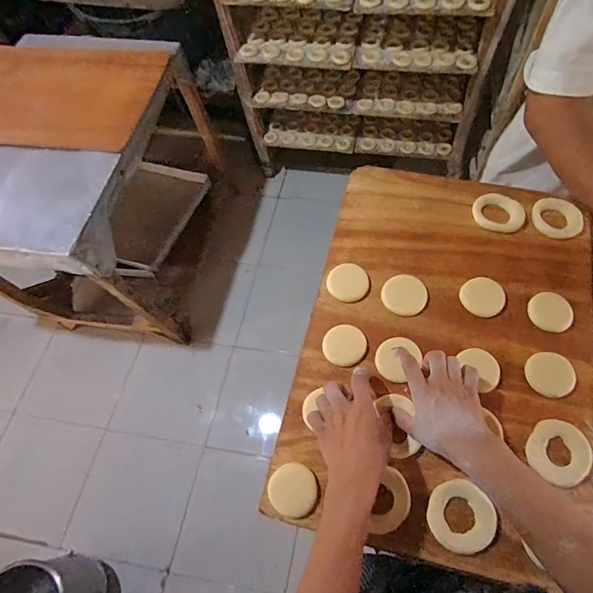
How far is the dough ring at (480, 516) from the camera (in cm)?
47.8
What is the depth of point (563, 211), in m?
0.627
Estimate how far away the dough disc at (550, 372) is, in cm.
53.6
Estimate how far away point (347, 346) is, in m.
0.570
